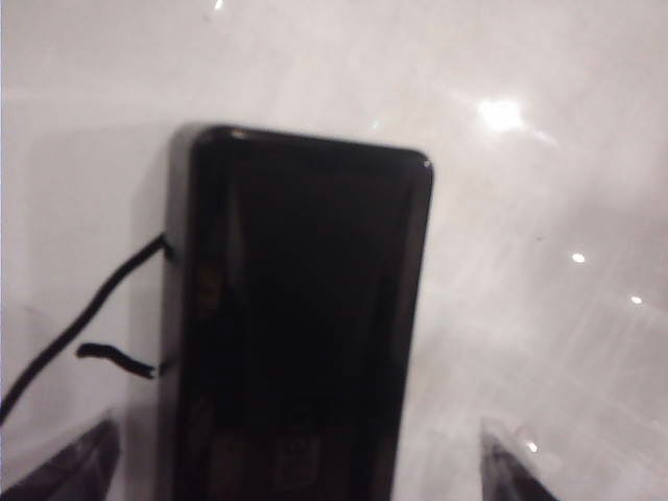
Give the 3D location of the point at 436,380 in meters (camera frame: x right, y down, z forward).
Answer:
(0.030, 0.041, 0.150)

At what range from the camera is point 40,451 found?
10.7 centimetres

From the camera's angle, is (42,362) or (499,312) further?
(499,312)

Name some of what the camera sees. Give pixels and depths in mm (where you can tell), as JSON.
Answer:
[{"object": "thin black cord", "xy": [93, 313]}, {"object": "black magnetic whiteboard eraser", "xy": [296, 317], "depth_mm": 106}]

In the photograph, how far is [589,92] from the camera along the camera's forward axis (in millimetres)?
148

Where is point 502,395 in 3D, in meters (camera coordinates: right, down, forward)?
(0.055, 0.049, 0.163)

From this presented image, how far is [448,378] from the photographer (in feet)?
0.499

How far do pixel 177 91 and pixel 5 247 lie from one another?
47 millimetres

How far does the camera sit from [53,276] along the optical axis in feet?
0.331

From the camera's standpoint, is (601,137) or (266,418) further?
(601,137)

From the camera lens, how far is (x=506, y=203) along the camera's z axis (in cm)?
14.6

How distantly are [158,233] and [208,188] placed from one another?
22 millimetres

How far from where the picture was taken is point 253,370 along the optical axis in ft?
0.341

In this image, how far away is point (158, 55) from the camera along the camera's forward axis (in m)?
0.100

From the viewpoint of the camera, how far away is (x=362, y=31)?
11.6cm

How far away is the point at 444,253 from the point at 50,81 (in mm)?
105

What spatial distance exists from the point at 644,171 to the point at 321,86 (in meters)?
0.122

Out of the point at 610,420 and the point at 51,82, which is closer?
the point at 51,82
